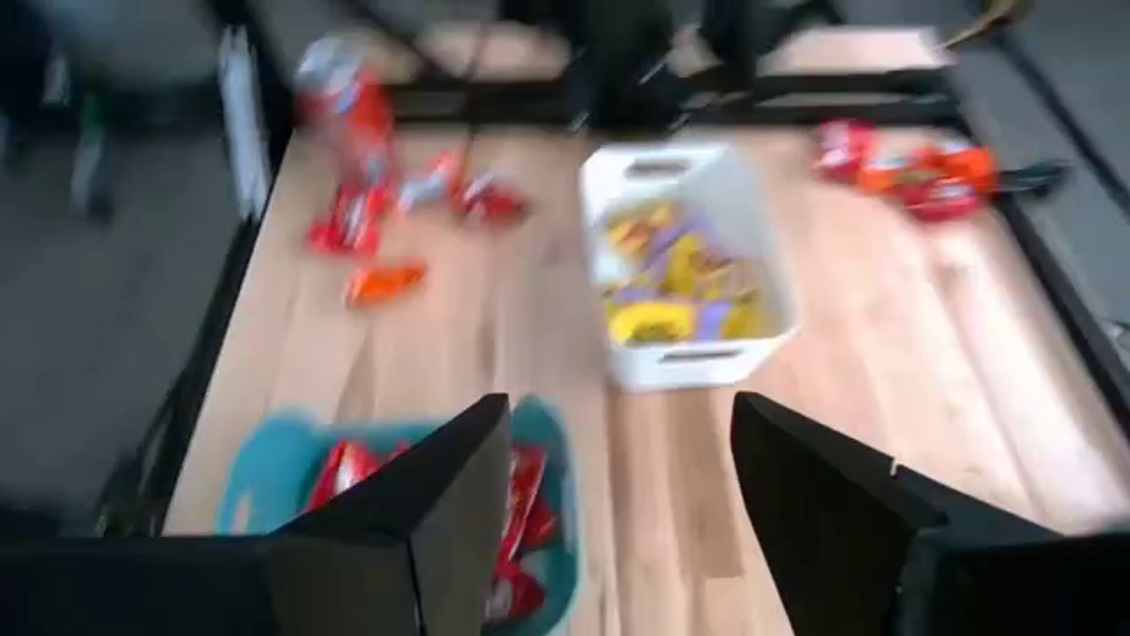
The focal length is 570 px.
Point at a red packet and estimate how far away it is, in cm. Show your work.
Position in the image: (527, 456)
Endpoints: (516, 552), (529, 445)
Size in pixels = √((529 − 516)² + (552 − 445)²) = 108 px
Physical size ≈ 7.0 cm
Distance = focal length × physical size ÷ size in pixels = 570 × 7.0 ÷ 108 = 36.9 cm
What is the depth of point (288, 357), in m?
0.47
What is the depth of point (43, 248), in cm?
150.5
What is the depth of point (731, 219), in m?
0.50
